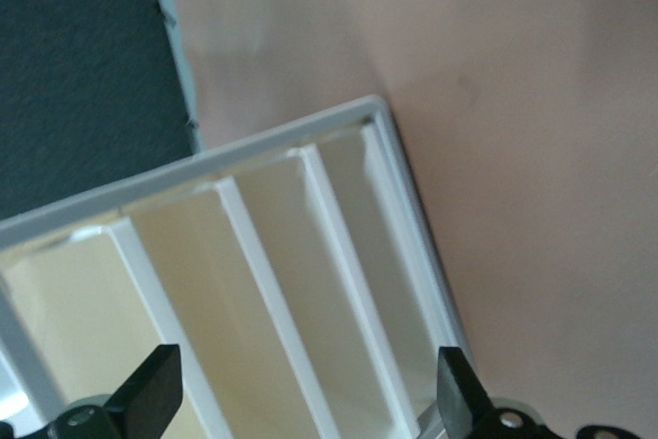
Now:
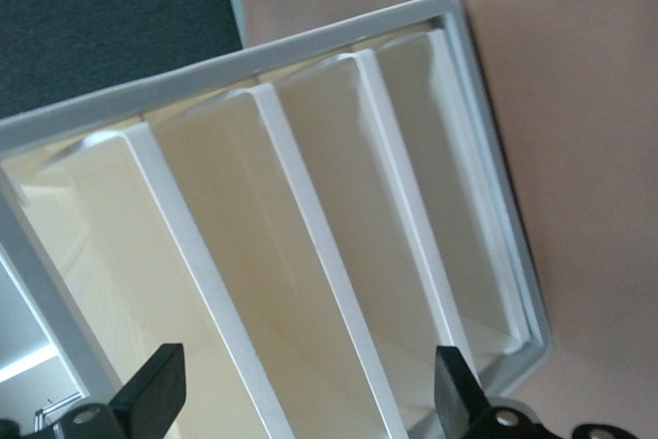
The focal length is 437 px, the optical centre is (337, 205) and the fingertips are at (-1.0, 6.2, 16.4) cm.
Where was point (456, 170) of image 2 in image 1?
[388, 237]
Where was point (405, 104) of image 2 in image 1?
[344, 187]
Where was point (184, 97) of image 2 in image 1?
[158, 193]
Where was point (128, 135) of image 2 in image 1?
[113, 230]
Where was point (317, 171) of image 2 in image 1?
[270, 247]
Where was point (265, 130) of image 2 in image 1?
[226, 217]
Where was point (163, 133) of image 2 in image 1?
[140, 224]
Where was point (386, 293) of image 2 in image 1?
[333, 348]
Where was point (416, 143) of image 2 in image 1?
[353, 218]
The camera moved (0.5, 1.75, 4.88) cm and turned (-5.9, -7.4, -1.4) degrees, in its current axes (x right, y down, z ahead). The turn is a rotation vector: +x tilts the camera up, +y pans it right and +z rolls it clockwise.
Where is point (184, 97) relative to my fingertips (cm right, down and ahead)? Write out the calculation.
Same point in image 1: (158, 193)
Lens distortion: small
Without the rotation = (158, 193) rotated by (5.9, 7.4, 1.4) degrees = (221, 146)
Disparity in y = 146 - 97 = 49 px
Pixels from centre = 146 - 205 = -59 px
Depth = (focal length · move down - pixels from centre · move ahead) / disparity = (437 · 1.75 - (-59) · 4.88) / 49 = (764.75 - (-287.92)) / 49 = 1052.67 / 49 = 21.5 cm
Right of the camera = (x - centre x) · depth / focal length = (184 - 337) · 21.5 / 437 = -7.5 cm
Down from the camera = (y - centre y) · depth / focal length = (97 - 205) · 21.5 / 437 = -5.3 cm
Offset = (right, down, depth) - fingertips = (-7.5, -5.3, 21.5) - (-1.0, 6.2, 16.4) = (-6.5, -11.5, 5.1) cm
Between the fingers? no
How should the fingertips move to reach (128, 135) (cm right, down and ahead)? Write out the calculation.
Same point in image 1: (113, 230)
Lens distortion: small
Without the rotation = (113, 230) rotated by (5.9, 7.4, 1.4) degrees = (180, 180)
Disparity in x = 180 - 128 = 52 px
Pixels from centre = 180 - 337 = -157 px
Depth = (focal length · move right - pixels from centre · move ahead) / disparity = (437 · 0.5 - (-157) · 4.88) / 52 = (218.5 - (-766.16)) / 52 = 984.66 / 52 = 18.9 cm
Right of the camera = (x - centre x) · depth / focal length = (128 - 337) · 18.9 / 437 = -9.0 cm
Down from the camera = (y - centre y) · depth / focal length = (135 - 205) · 18.9 / 437 = -3.0 cm
Offset = (right, down, depth) - fingertips = (-9.0, -3.0, 18.9) - (-1.0, 6.2, 16.4) = (-8.0, -9.2, 2.5) cm
Between the fingers? no
